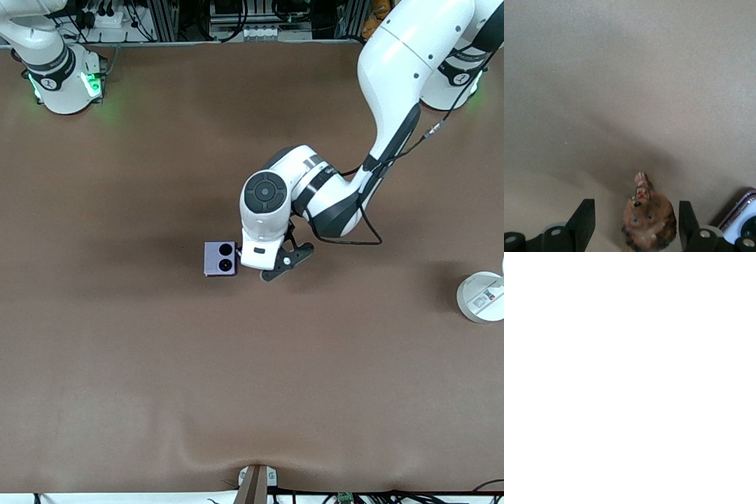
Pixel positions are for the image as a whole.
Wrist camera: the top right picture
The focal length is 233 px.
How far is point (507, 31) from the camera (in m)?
0.17
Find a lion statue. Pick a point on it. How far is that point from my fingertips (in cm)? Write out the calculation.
Where the fingertips would meet: at (636, 222), depth ≈ 16.4 cm
Lion statue: at (648, 219), depth ≈ 12.1 cm
Forward = object depth - fingertip depth = 12.1 - 16.4 = -4.3 cm
Right of the fingertips ≈ 0.9 cm
Down from the fingertips ≈ -1.8 cm
Straight-line distance = sqrt(forward^2 + right^2 + down^2) = sqrt((-4.3)^2 + 0.9^2 + (-1.8)^2) = 4.7 cm
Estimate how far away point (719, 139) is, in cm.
17.7
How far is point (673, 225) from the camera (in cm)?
12.8
